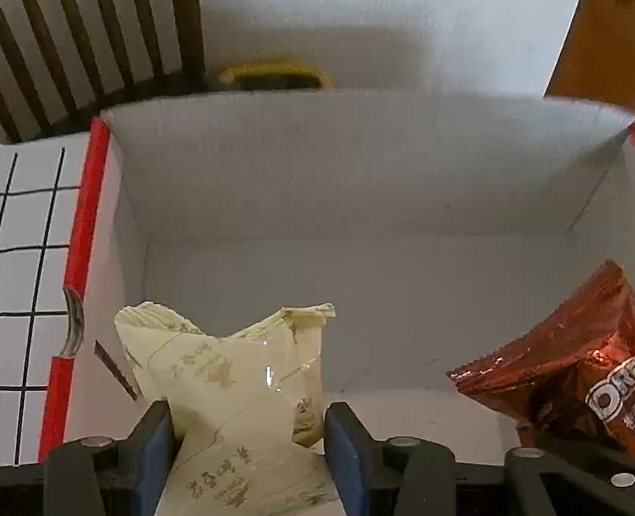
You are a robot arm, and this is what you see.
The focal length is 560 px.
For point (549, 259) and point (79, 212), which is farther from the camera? point (549, 259)
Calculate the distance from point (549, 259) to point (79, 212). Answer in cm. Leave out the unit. 27.5
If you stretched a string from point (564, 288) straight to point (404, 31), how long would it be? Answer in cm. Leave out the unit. 91.7
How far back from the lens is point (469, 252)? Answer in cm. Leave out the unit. 33.9
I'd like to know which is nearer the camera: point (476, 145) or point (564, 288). point (476, 145)
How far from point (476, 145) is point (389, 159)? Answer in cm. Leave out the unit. 4.7
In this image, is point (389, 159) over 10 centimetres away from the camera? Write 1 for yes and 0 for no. 1
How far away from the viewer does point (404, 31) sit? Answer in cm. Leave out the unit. 110.7
